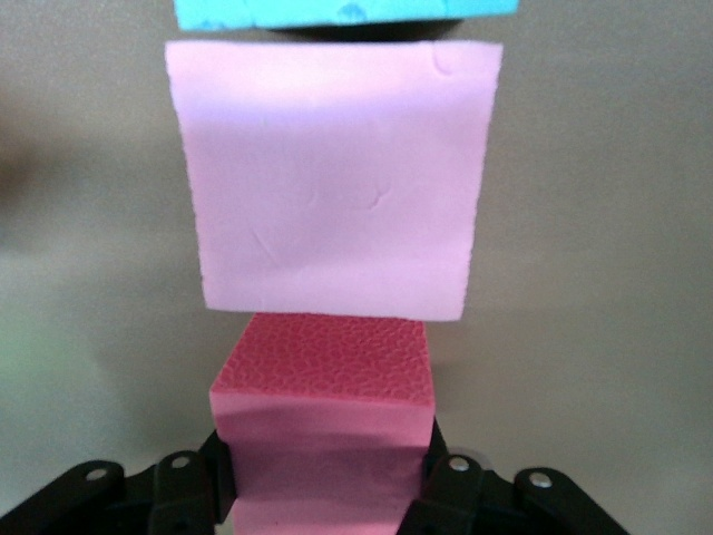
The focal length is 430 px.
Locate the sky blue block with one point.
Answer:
[344,12]

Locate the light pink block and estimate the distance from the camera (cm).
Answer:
(333, 185), 8.9 cm

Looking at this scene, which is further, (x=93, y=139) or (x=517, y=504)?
(x=93, y=139)

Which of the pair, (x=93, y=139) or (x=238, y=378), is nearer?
(x=238, y=378)

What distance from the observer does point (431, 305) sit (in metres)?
0.101

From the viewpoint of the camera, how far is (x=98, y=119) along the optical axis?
0.143 m

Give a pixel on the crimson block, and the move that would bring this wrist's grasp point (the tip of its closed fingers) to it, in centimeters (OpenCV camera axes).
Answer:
[324, 412], offset (0.1, -2.4, -4.8)

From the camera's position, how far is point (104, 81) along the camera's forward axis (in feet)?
0.450

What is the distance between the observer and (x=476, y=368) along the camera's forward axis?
18.7 centimetres

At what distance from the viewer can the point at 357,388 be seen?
0.118 m

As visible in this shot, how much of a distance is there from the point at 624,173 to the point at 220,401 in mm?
145

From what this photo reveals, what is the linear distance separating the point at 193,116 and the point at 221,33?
2.46 inches

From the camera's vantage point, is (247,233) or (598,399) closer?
(247,233)

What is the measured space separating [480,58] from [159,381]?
0.634 feet

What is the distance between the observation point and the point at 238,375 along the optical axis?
4.77 inches

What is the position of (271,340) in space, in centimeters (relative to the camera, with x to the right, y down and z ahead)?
(-2.8, 2.2, 13.8)

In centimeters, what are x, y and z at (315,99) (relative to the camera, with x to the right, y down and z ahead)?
(-0.8, -3.3, 8.2)

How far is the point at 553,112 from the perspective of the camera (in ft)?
0.441

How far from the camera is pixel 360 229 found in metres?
0.093

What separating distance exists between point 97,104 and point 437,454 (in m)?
0.153
